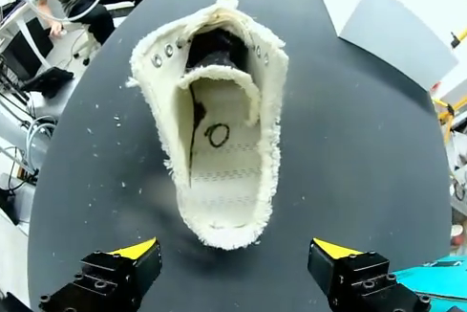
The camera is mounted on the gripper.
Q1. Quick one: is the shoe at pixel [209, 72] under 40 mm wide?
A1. nope

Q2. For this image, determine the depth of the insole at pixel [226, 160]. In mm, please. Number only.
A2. 176

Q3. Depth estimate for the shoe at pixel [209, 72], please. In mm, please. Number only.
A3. 113

